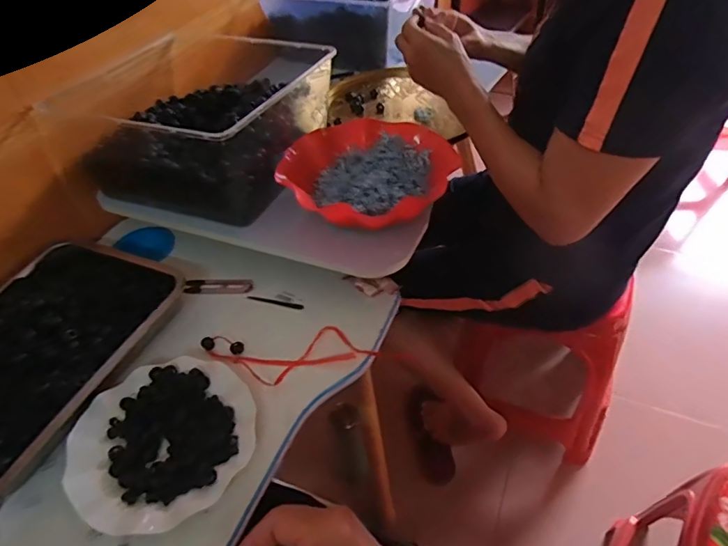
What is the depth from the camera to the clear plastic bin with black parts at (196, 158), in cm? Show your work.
Edges: (68, 103), (326, 103)
True size across the line of sight ≈ 37.2 cm
Size in the image = 326 − 68 = 258 px
Focal length ≈ 490 px
Depth = focal length × true size / size in the image = 490 × 37.2 / 258 = 70.7 cm
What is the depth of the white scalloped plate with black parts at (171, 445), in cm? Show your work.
Edges: (66, 445), (255, 445)
True size across the line of sight ≈ 19.5 cm
Size in the image = 255 − 66 = 189 px
Depth = focal length × true size / size in the image = 490 × 19.5 / 189 = 50.6 cm
